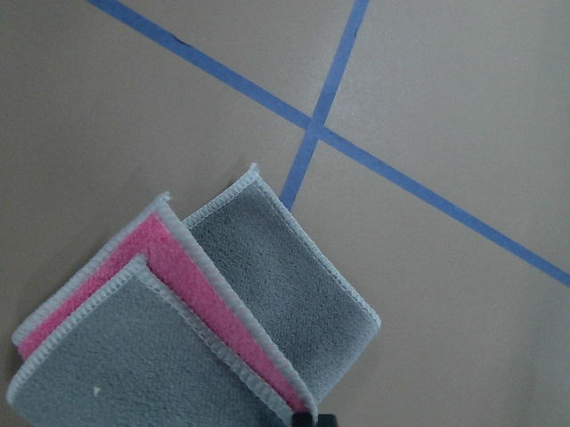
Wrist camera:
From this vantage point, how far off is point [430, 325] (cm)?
I'd say 28 cm.
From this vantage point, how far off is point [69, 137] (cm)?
I'd say 21 cm.
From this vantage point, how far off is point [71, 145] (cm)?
I'd say 21 cm.
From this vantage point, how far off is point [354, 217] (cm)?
I'd say 27 cm.
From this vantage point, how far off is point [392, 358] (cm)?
I'd say 27 cm.
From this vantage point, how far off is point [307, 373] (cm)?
I'd say 24 cm.
